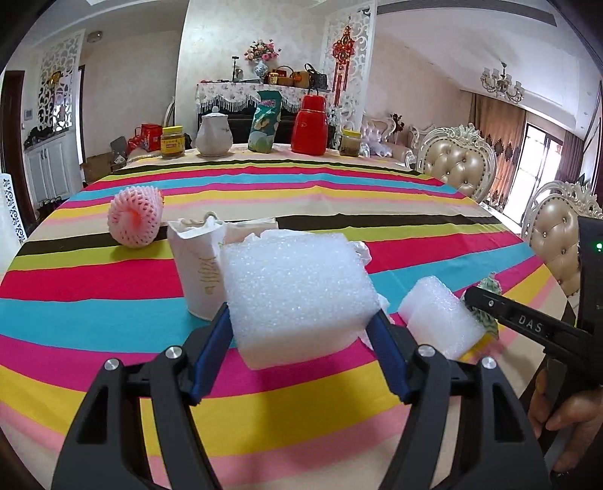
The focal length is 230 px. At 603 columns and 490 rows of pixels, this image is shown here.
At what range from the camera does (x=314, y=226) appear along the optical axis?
13.90 inches

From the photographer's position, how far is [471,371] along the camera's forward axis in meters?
0.062

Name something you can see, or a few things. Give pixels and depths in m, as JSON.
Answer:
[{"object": "white teapot", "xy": [213, 136], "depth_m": 0.626}, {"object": "large white foam block", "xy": [297, 290], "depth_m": 0.102}, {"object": "striped tablecloth", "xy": [112, 279], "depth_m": 0.201}, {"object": "white paper bag", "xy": [199, 264], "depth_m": 0.163}, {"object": "green packet", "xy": [264, 123], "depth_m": 0.719}, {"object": "smaller foam block", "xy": [441, 316], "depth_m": 0.161}]

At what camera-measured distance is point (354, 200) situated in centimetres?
46.8

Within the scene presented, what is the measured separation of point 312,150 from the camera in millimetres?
809

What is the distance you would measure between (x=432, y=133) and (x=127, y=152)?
3.994 metres

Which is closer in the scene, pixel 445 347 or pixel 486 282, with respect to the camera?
pixel 445 347

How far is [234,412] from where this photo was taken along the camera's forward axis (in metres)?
0.125

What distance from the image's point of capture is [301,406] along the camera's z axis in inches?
5.32

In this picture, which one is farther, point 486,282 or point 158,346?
point 486,282

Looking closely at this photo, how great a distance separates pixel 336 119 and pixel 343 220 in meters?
2.565

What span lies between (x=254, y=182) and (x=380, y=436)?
49.5 cm

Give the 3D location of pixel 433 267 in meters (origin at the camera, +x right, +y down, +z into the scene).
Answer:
(0.195, 0.028, 0.301)

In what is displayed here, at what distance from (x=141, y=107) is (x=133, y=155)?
1189 millimetres

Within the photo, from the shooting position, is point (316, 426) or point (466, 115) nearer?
point (316, 426)

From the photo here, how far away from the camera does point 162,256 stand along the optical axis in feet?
0.817

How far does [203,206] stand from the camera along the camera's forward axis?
0.372 metres

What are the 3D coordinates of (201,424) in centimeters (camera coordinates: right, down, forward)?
(-6.6, 11.7, 11.1)
